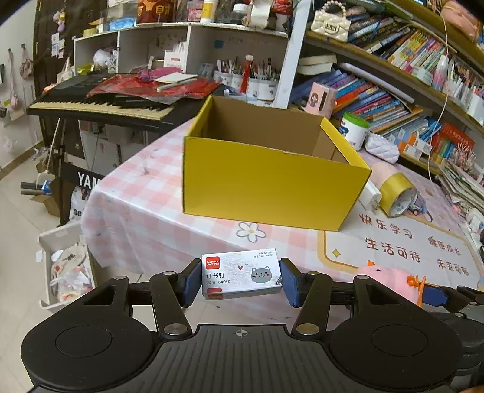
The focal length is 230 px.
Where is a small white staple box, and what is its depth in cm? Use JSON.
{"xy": [242, 274], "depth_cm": 13.9}
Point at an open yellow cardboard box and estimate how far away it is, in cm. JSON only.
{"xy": [272, 181], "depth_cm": 27.9}
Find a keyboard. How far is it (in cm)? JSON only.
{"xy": [99, 106], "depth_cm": 60.0}
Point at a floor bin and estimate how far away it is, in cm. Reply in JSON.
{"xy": [65, 266], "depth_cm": 86.6}
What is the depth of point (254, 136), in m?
0.46
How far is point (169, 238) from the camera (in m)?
0.33
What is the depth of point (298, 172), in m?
0.27
